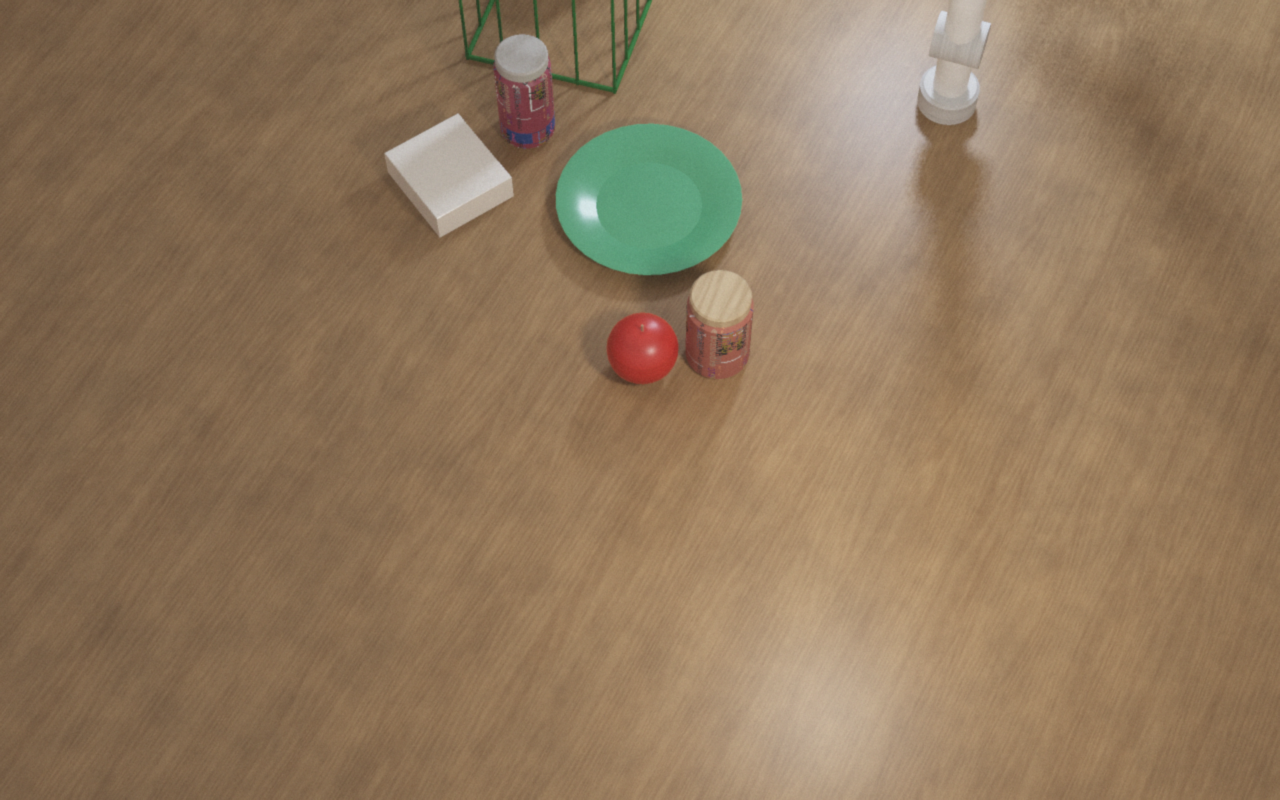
Along the viewing direction, how far away is the box at 449,175 in m? Round it. around 2.1 m
What's the camera depth reading for the jar at 524,91 in m? Round it. around 2.1 m
Give me the range from the camera to the spot at pixel 710,212. [m] Round it. around 2.1 m
What's the distance to the plate at 648,199 from the camera position in m? Round it. around 2.1 m
